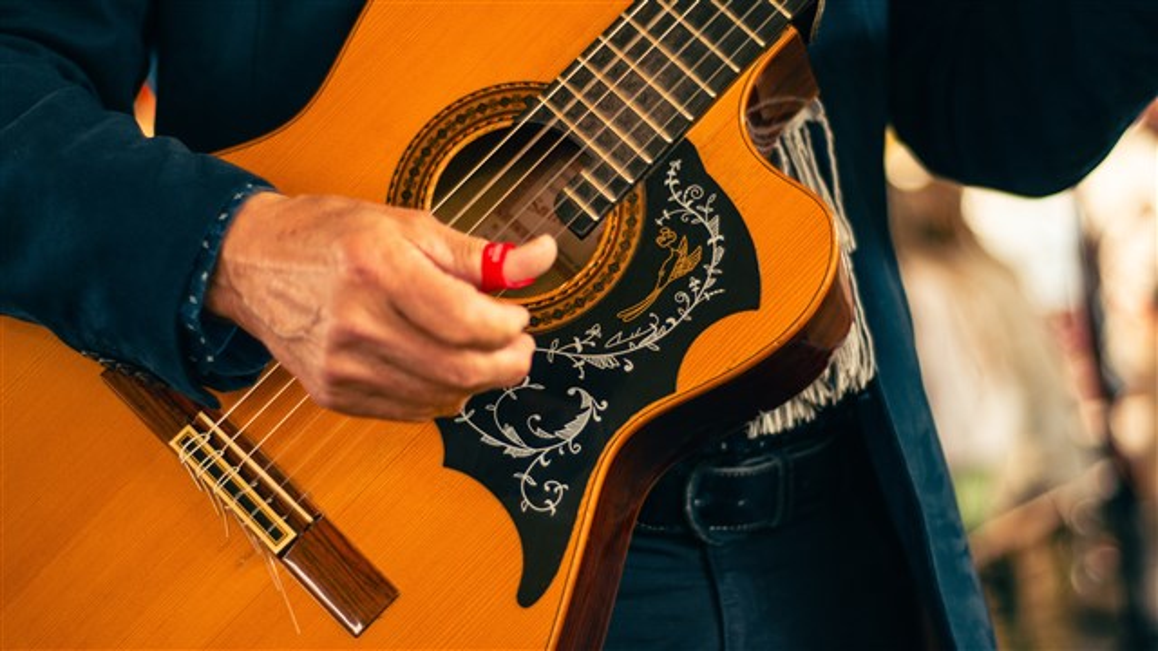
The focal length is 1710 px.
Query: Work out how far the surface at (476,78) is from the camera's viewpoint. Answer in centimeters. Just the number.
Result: 87.1
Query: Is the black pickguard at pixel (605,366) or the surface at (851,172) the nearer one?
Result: black pickguard at pixel (605,366)
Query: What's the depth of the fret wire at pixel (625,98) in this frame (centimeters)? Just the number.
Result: 84.3
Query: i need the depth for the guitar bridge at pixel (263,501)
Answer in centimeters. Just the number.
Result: 81.1
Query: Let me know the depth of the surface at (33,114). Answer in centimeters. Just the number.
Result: 80.0
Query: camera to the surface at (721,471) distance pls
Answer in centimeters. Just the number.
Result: 95.0
